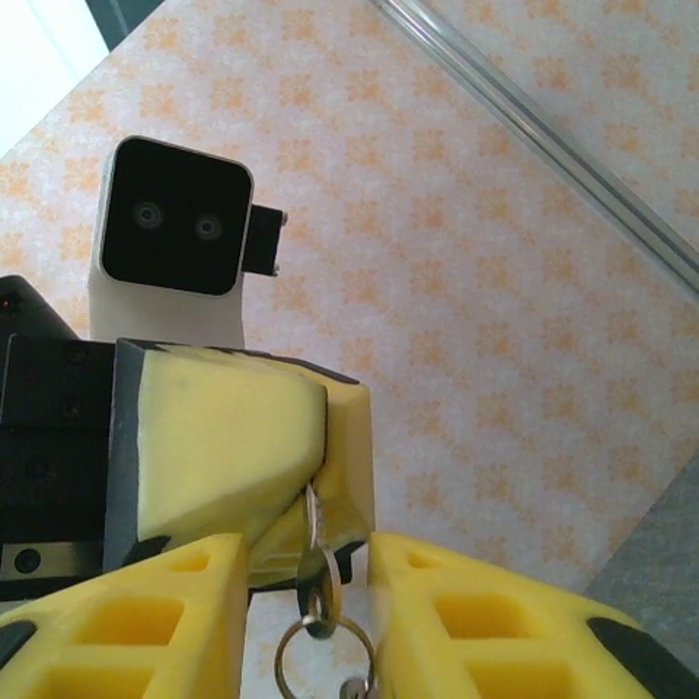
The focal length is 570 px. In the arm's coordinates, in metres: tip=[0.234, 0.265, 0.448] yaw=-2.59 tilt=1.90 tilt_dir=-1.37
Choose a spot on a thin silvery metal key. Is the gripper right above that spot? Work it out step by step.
Thin silvery metal key: at (318, 571)
Where the gripper would land: (308, 558)
Gap right in the picture ≈ -0.001 m
Gap up in the picture ≈ 0.003 m
Picture right, in the arm's axes = (cos(yaw), sin(yaw)) = (cos(-2.59), sin(-2.59)) = (-0.852, -0.524)
Picture up, in the arm's axes = (-sin(yaw), cos(yaw)) = (0.524, -0.852)
Move = gap right × picture right + gap up × picture up = -0.001 × (-0.852, -0.524) + 0.003 × (0.524, -0.852) = (0.002, -0.002) m
Target = tip + move = (0.234, 0.265) + (0.002, -0.002) = (0.236, 0.263) m
Distance to move = √(0.002² + (-0.002)²) = 0.003 m
Lined up (within 0.02 m)? 0.003 < 0.02, so yes
